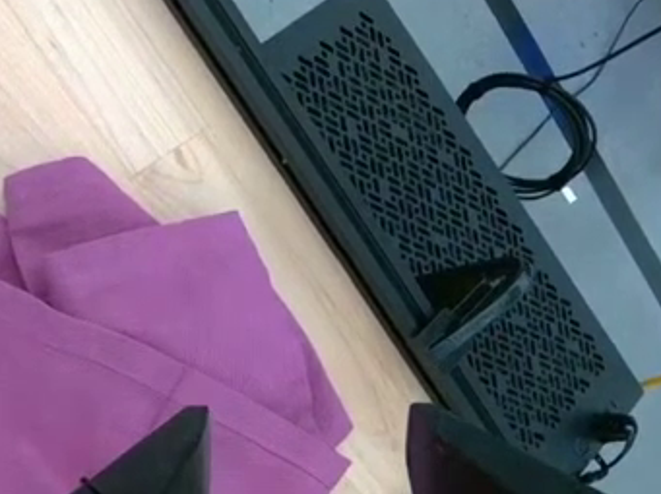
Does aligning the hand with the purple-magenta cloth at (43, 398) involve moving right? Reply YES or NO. NO.
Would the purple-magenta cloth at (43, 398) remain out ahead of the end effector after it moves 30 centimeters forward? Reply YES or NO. NO.
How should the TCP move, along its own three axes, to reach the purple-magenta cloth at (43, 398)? 8.9 centimeters to the left / 5.5 centimeters down / 11.8 centimeters forward.
